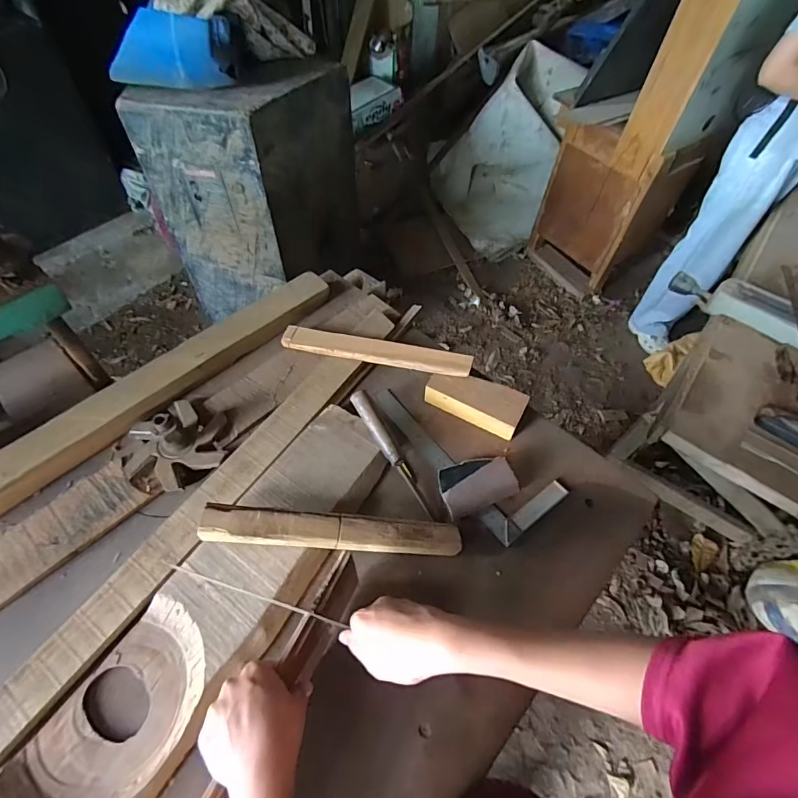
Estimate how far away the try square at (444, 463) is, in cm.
65.6
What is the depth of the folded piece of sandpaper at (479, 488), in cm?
59.3
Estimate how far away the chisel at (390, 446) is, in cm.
61.5
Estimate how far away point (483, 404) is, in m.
0.66
